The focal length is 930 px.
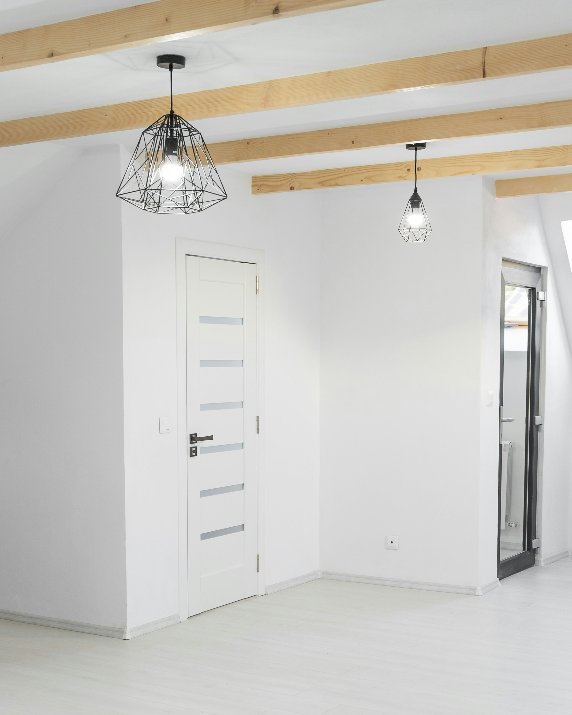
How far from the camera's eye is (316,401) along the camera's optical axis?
6.53 meters

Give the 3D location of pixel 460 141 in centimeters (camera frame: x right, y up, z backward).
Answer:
(93, 116, -497)

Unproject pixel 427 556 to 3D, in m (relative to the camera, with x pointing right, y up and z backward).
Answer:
(0.93, -1.30, -6.08)

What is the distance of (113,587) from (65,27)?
9.95ft

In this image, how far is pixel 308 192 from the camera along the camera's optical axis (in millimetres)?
6426

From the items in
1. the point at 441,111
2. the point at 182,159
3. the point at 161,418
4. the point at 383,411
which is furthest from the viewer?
the point at 383,411

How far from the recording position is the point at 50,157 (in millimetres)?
5137

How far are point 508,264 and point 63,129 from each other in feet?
10.6

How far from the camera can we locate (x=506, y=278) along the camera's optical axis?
20.8 feet

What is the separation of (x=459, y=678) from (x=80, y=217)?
10.2 ft

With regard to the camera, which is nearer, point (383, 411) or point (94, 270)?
point (94, 270)

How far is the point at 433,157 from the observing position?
17.9ft

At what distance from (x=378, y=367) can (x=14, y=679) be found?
9.88 feet

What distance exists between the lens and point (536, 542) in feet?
22.2

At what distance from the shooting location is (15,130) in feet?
15.2

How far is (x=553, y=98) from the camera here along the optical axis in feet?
13.6

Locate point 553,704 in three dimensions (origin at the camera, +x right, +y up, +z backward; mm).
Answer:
(1160, -1508, -4012)

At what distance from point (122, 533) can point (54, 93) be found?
230 cm

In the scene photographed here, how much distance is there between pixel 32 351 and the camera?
5.44 metres

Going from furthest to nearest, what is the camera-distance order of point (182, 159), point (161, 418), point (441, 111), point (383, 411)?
point (383, 411)
point (161, 418)
point (441, 111)
point (182, 159)

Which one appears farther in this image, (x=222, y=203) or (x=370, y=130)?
(x=222, y=203)

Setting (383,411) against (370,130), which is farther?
(383,411)

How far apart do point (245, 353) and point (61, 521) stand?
4.91 feet
